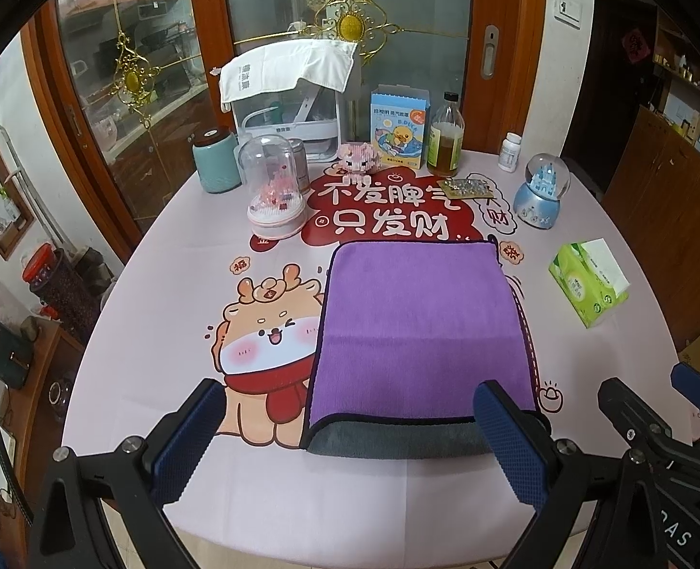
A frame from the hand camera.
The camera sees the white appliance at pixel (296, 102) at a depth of 55.9 cm.
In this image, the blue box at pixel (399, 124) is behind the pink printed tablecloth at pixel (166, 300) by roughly 14.8 cm.
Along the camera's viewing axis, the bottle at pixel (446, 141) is 55.6 cm out.
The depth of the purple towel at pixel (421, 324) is 38.8 cm.
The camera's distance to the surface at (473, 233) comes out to 50.9 cm.
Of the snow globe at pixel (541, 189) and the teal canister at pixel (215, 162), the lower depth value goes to the snow globe.
